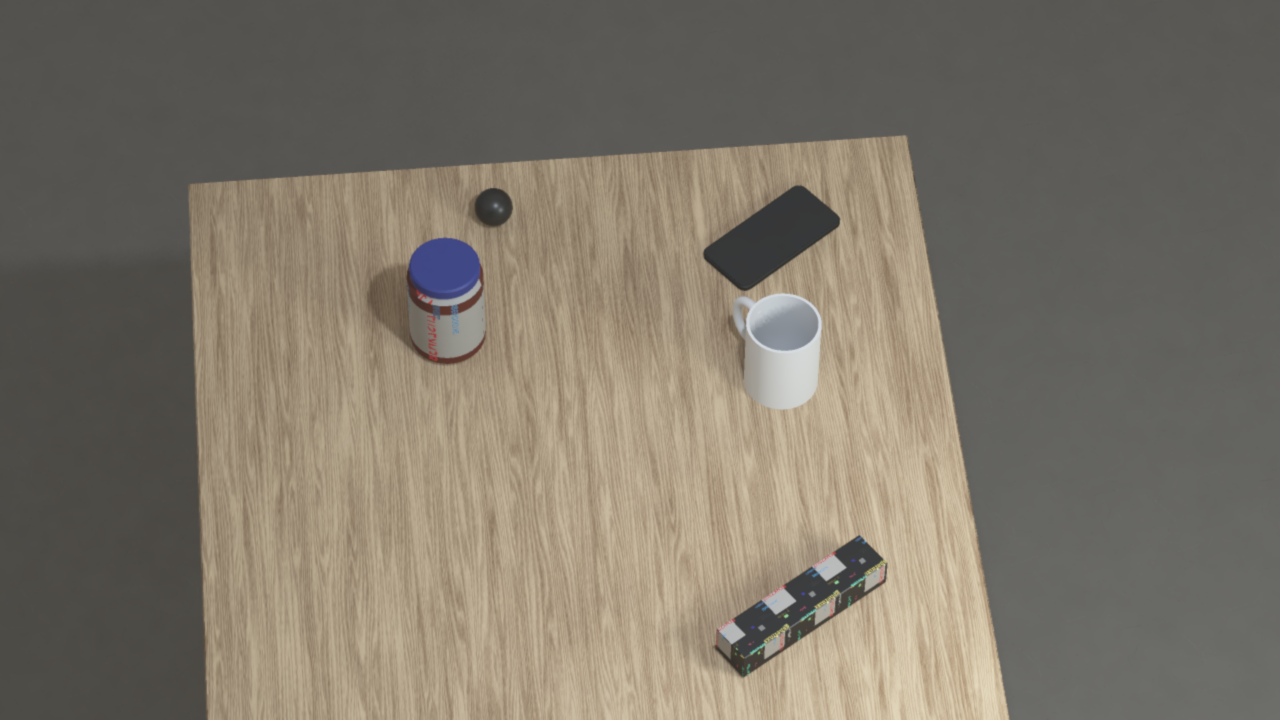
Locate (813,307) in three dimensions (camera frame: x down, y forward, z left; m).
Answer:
(-0.056, 4.310, -0.184)

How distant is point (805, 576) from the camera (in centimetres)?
417.7

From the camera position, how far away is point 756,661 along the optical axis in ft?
13.58

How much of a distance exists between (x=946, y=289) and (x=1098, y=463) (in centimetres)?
33.3

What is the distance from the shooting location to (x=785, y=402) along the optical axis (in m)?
4.34

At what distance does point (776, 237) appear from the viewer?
176.57 inches

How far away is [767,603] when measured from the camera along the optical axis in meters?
4.16

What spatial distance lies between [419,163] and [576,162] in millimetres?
916

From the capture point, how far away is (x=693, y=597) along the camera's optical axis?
4.21 m

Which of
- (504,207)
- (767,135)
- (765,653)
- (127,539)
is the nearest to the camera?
(765,653)

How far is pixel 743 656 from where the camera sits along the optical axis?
4.12m

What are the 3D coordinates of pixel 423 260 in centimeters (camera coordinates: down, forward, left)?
(-10.6, 431.0, 23.0)

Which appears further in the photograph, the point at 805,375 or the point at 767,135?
the point at 767,135

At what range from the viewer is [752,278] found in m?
4.45

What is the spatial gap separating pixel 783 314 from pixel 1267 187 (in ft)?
4.25

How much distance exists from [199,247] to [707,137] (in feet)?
3.82

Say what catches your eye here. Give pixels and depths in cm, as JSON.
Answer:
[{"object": "phone", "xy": [771, 237], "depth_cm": 448.5}, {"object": "box", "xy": [801, 606], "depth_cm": 415.4}]

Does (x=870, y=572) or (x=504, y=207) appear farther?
(x=504, y=207)
